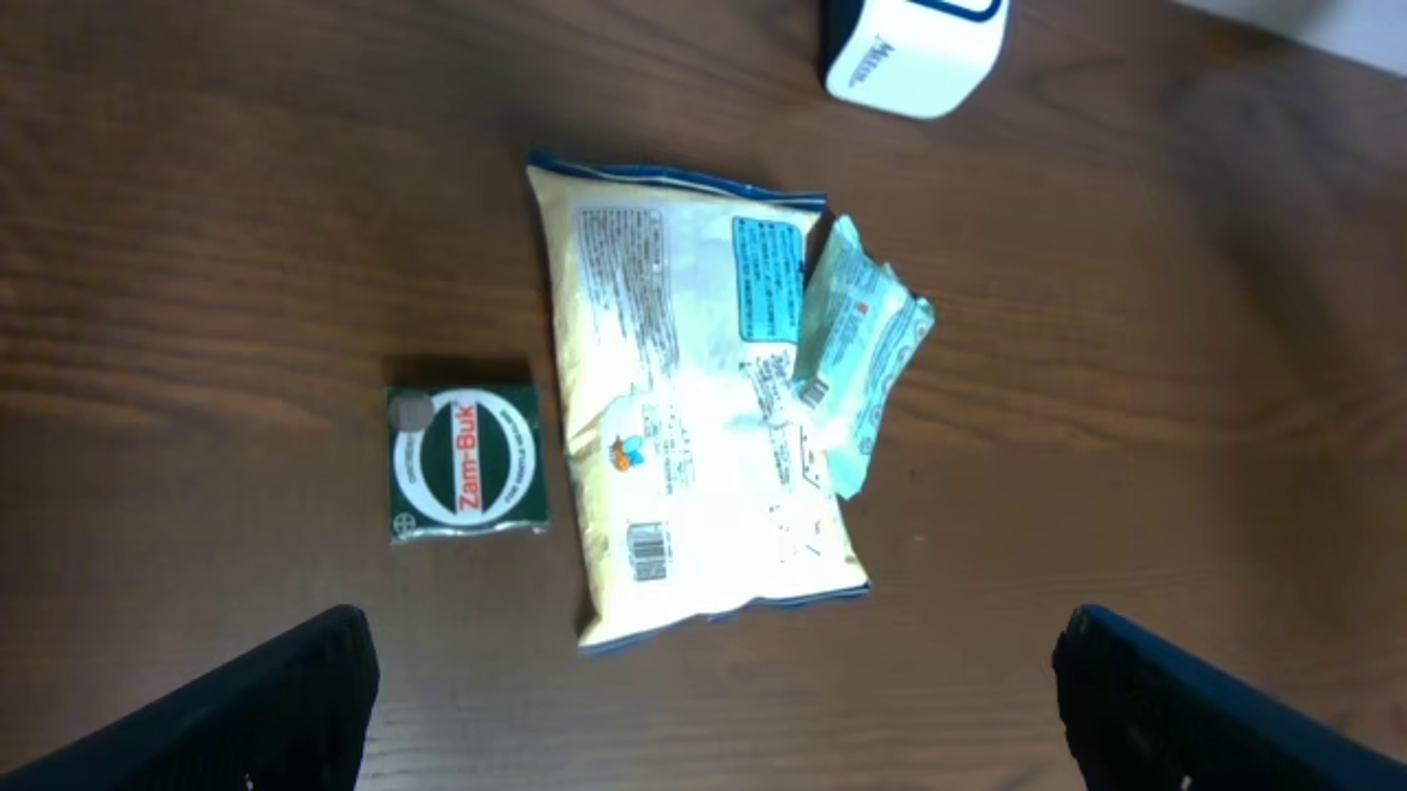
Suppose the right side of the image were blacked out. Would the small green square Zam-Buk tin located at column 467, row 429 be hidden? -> no
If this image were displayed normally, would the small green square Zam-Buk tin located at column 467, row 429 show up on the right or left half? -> left
